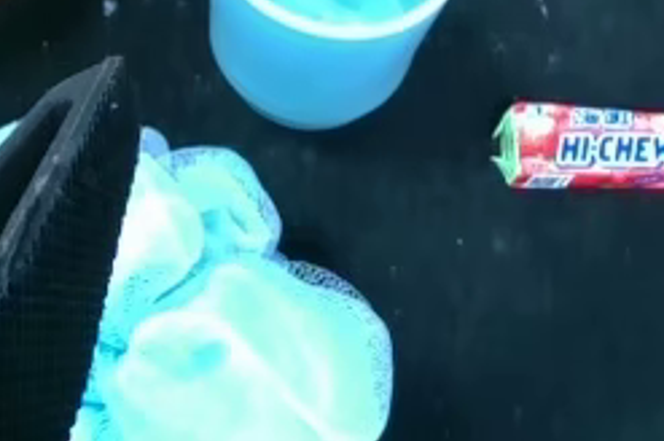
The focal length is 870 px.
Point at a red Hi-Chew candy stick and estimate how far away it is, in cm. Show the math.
Pixel: (568, 146)
Edge pixels: (647, 185), (649, 112)
Span in the image = sqrt((649 - 647)^2 + (185 - 112)^2) = 73 px
Actual span ≈ 2.8 cm
Depth = focal length * actual span / span in the image = 870 * 2.8 / 73 = 33.4 cm
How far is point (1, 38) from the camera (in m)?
0.319
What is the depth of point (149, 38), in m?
0.330
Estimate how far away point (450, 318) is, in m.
0.308
